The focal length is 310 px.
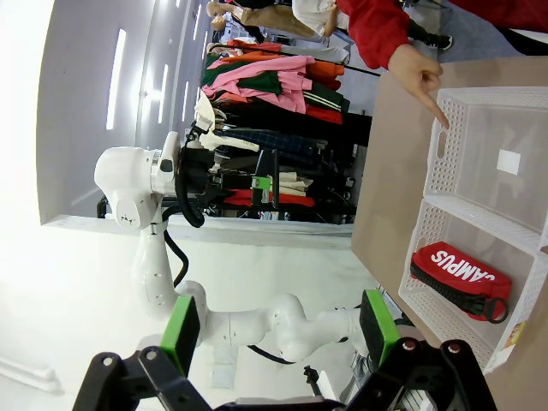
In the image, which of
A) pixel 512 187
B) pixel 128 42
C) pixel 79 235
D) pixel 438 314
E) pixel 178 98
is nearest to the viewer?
pixel 512 187

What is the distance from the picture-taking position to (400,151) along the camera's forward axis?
30.23 inches

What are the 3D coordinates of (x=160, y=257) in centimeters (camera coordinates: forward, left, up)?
(63.4, 24.8, -10.4)

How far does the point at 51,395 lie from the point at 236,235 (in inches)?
89.64

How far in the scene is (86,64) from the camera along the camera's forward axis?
207.0 centimetres

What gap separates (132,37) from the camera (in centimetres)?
301.8

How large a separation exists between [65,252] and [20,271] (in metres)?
0.482

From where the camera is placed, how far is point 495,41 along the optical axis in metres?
1.173

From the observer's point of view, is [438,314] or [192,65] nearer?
[438,314]

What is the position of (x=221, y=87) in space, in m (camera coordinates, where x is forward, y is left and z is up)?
(1.775, 0.330, 0.741)

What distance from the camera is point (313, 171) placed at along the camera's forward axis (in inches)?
79.94

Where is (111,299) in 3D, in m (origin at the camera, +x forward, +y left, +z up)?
(1.772, 1.068, -0.587)

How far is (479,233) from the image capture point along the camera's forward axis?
476 millimetres

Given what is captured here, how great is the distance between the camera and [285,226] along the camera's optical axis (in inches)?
91.66

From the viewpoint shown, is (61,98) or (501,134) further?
(61,98)

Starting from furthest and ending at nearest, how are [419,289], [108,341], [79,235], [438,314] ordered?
1. [108,341]
2. [79,235]
3. [419,289]
4. [438,314]

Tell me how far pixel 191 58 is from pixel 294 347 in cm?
650.5

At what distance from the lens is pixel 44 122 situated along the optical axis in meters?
1.611

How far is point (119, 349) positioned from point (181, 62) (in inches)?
216.63

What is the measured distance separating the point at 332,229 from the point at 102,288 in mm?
1734

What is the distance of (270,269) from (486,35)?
1.970 m

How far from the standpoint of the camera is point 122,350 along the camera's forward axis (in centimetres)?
185.6
